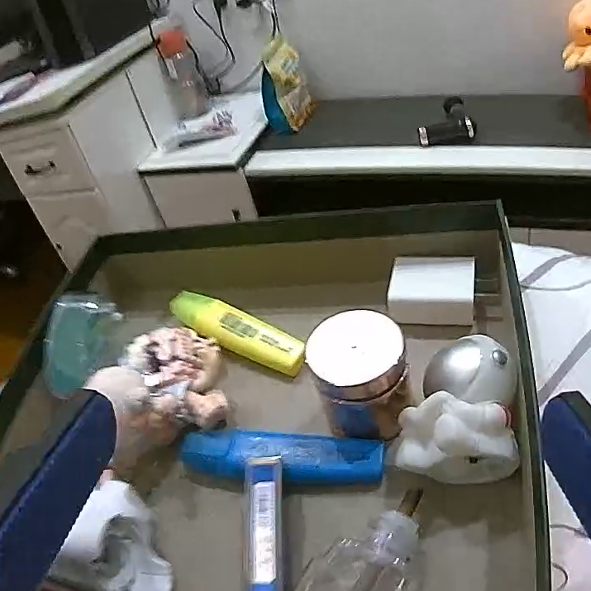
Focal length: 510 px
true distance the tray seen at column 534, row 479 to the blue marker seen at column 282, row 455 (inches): 4.6
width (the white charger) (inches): 1.9
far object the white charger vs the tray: white charger
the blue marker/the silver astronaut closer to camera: silver astronaut
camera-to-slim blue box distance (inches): 7.4
